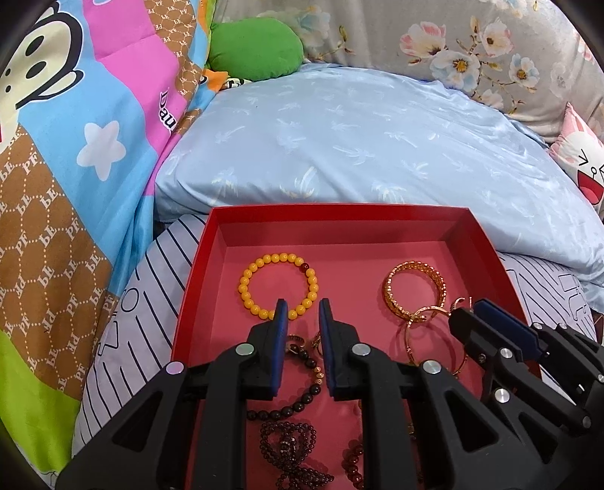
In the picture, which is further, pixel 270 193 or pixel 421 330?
pixel 270 193

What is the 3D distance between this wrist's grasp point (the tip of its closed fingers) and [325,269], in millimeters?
70

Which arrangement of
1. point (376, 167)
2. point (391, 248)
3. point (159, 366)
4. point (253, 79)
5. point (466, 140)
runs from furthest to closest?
point (253, 79), point (466, 140), point (376, 167), point (391, 248), point (159, 366)

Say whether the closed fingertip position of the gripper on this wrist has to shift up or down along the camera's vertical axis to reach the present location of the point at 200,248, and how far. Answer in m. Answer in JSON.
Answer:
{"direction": "up", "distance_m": 0.032}

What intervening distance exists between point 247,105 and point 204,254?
0.356 m

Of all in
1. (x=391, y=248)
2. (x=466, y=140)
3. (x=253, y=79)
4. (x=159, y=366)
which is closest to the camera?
(x=159, y=366)

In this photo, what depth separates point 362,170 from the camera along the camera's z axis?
232 mm

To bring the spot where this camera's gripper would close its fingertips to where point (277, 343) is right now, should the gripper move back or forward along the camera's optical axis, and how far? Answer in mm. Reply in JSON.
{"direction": "back", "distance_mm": 46}

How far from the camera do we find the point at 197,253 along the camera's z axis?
0.488 feet

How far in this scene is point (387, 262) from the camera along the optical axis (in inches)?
7.90

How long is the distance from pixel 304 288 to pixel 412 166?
19.8cm

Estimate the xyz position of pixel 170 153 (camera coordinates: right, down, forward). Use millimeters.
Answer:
(-178, -124, 262)

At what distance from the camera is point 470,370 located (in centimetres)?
13.0

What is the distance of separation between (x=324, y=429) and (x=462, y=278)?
181 mm

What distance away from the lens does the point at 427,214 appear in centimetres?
18.9

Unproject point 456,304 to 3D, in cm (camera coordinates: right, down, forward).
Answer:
(13.9, 5.4, 17.0)

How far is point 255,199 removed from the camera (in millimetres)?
223

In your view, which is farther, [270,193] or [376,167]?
[376,167]

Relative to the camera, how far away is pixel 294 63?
0.621 m

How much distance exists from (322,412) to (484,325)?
0.367 feet

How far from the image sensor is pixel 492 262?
0.489 feet

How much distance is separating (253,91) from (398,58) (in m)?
0.609

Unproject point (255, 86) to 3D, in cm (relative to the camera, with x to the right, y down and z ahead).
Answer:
(-12.6, -42.7, 51.2)

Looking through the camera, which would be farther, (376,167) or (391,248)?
(376,167)

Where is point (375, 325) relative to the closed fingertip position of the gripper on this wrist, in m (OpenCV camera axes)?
(0.056, 0.027, 0.034)

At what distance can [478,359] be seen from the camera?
7.8cm

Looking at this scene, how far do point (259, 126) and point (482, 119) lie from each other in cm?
73.2
